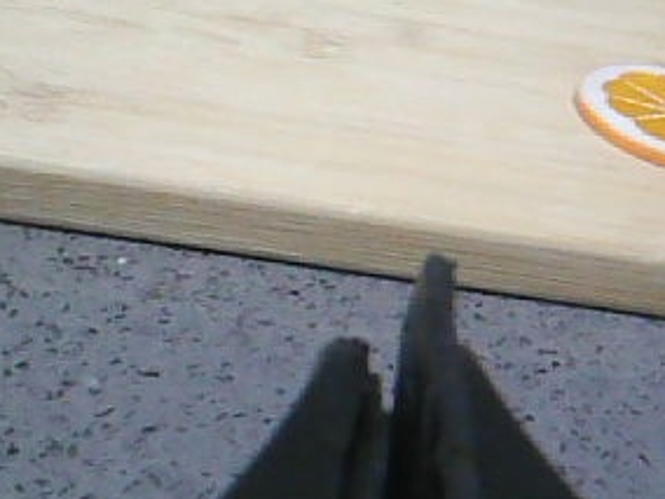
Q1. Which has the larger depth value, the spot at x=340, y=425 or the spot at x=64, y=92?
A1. the spot at x=64, y=92

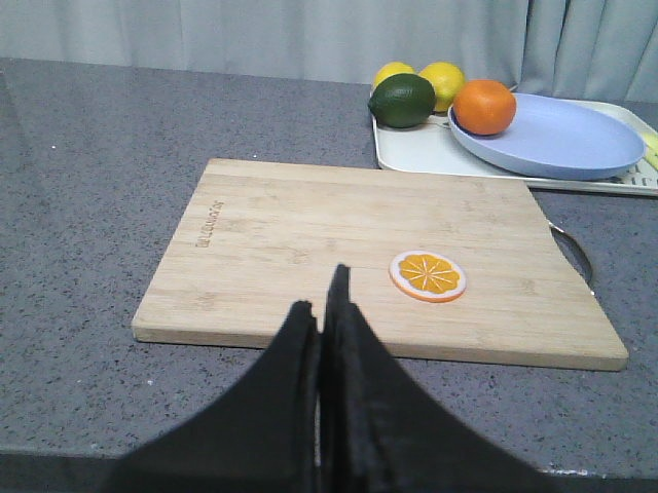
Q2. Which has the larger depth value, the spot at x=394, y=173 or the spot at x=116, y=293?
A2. the spot at x=394, y=173

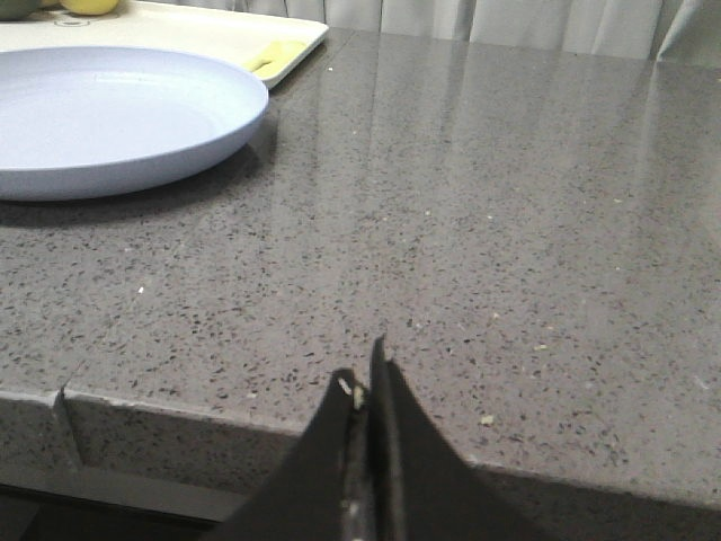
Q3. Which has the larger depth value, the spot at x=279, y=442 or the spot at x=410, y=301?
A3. the spot at x=410, y=301

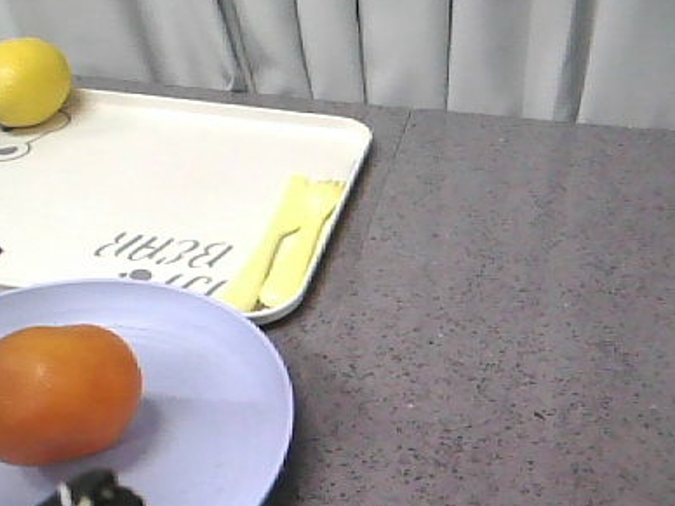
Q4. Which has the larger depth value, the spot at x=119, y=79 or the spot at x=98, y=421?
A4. the spot at x=119, y=79

